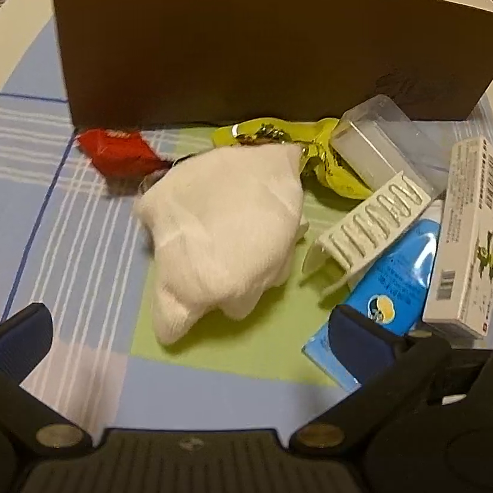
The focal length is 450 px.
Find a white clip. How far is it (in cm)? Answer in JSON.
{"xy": [367, 232], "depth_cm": 22.4}
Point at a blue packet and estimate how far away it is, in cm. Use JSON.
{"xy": [390, 294], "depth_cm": 24.0}
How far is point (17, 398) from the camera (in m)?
0.068
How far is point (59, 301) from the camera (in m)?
0.233
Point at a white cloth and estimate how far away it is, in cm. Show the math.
Pixel: (224, 216)
Opposite edges: (212, 150), (240, 319)
Apparent size = √((240 − 212)² + (319 − 150)²) = 171 px
Physical size ≈ 8.2 cm
Distance = focal length × physical size / apparent size = 450 × 8.2 / 171 = 21.6 cm
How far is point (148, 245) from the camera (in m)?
0.259
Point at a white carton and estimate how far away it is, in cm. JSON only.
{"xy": [463, 283], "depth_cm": 21.0}
